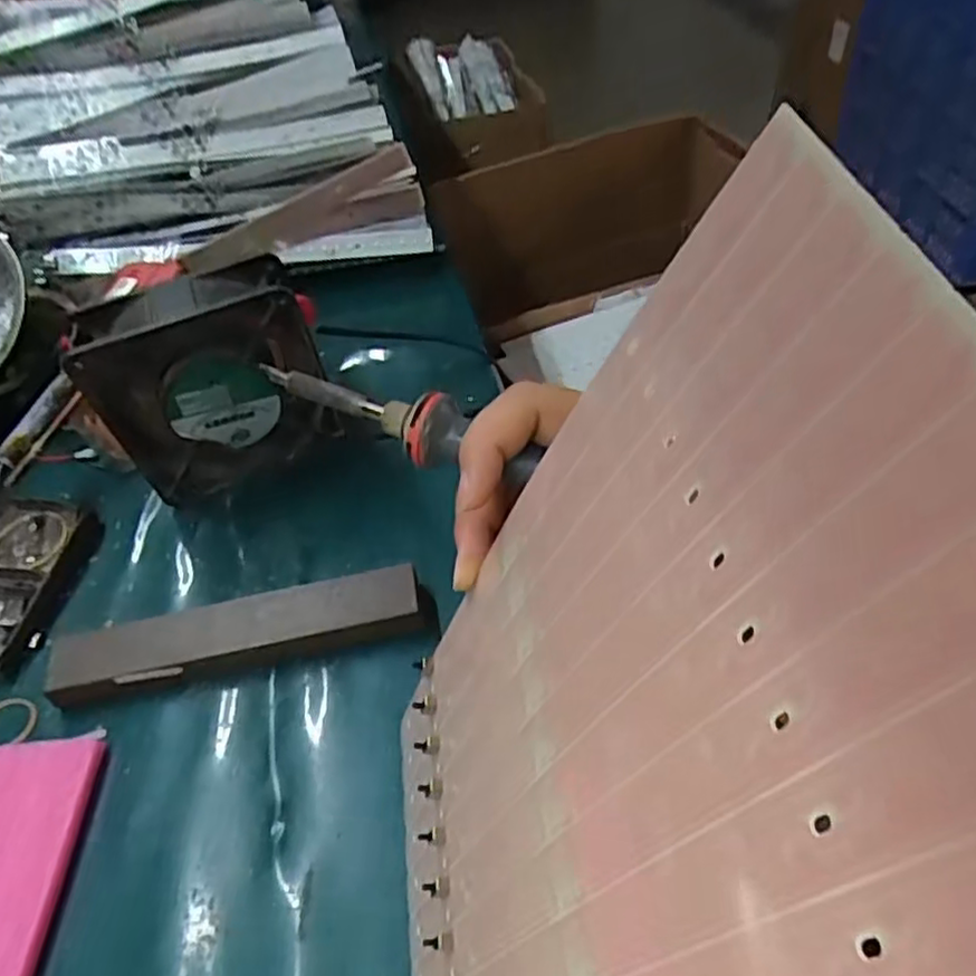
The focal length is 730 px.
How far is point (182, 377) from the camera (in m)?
0.40
